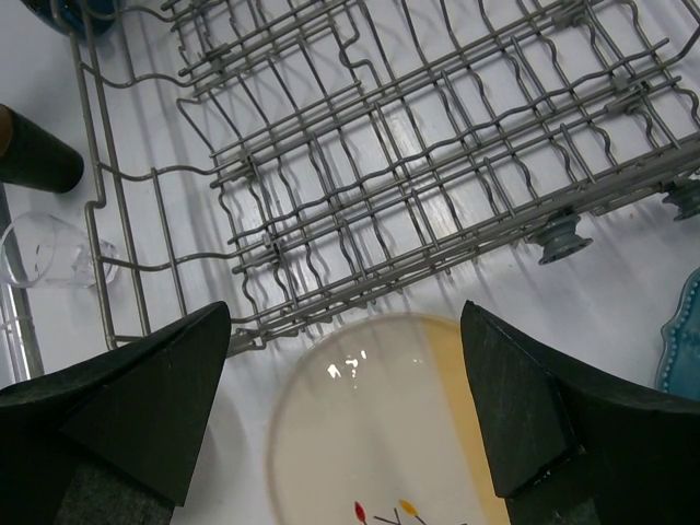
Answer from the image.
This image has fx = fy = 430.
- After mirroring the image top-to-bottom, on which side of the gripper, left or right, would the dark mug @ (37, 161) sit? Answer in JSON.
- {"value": "left"}
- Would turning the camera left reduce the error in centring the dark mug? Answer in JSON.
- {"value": "yes"}
